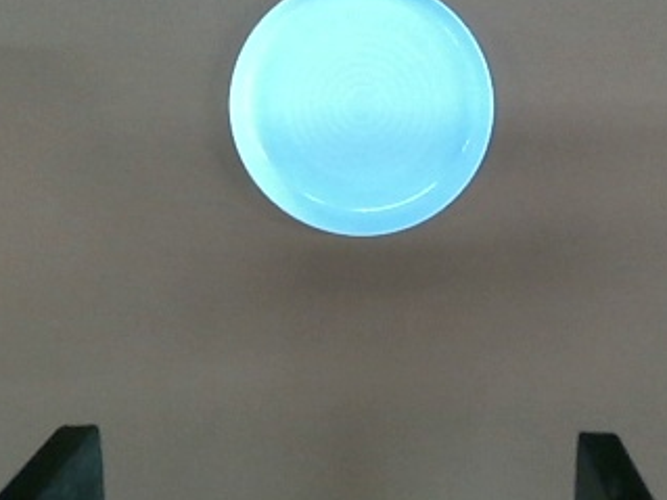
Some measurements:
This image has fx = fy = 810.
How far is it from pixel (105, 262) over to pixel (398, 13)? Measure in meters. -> Around 0.287 meters.
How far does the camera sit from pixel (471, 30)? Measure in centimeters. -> I'd say 55.6 centimeters.
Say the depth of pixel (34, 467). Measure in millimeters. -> Close to 141 millimeters.
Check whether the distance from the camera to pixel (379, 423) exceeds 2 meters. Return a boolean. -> False
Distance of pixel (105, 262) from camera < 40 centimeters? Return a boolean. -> False
